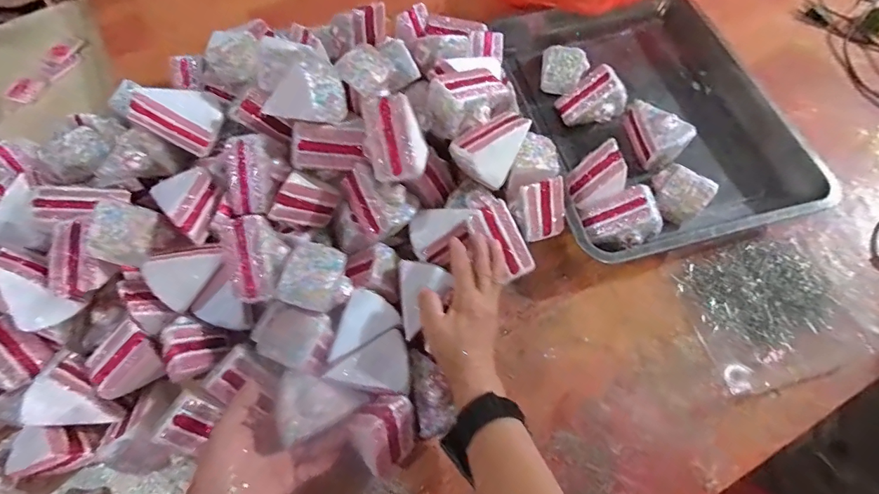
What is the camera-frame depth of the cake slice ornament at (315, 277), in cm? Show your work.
Opposite edges: (324, 245), (301, 308)
Physical size across the view ≈ 7.2 cm
Size in the image = √((324 − 301)² + (308 − 245)²) = 67 px
Focal length ≈ 420 px
Depth = focal length × physical size ÷ size in the image = 420 × 7.2 ÷ 67 = 45.1 cm
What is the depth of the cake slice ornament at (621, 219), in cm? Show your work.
Opposite edges: (587, 237), (656, 201)
Physical size across the view ≈ 9.6 cm
Size in the image = √((656 − 587)² + (237 − 201)²) = 78 px
Depth = focal length × physical size ÷ size in the image = 420 × 9.6 ÷ 78 = 51.7 cm
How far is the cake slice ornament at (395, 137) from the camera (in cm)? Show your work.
Opposite edges: (395, 93), (395, 182)
Physical size across the view ≈ 10.0 cm
Size in the image = 182 − 93 = 89 px
Depth = focal length × physical size ÷ size in the image = 420 × 10.0 ÷ 89 = 47.2 cm
